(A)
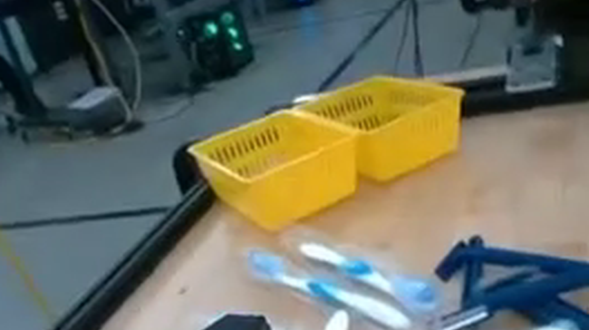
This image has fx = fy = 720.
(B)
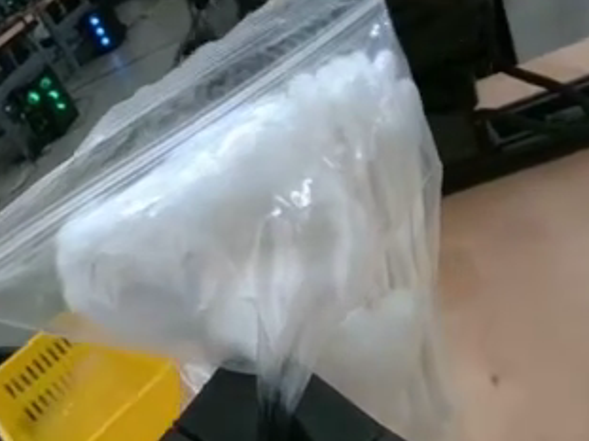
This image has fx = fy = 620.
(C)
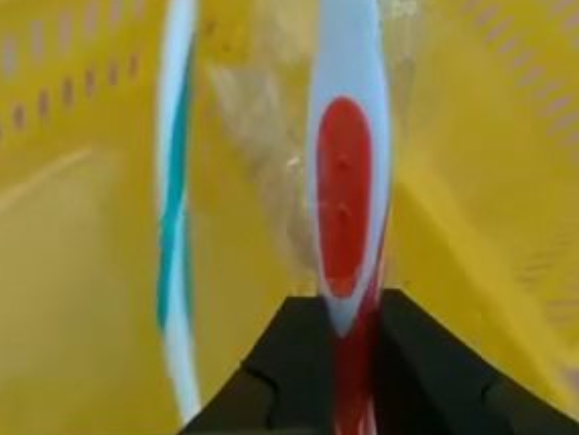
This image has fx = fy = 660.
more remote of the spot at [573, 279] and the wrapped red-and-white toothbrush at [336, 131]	The spot at [573, 279].
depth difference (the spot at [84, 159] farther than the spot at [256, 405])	12 centimeters.
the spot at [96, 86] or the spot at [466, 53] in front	The spot at [96, 86].
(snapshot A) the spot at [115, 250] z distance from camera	288 centimeters.
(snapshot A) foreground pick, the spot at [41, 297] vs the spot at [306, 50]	The spot at [41, 297].
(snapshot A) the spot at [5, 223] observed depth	356 centimeters.
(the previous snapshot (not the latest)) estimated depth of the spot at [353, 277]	11 centimeters.
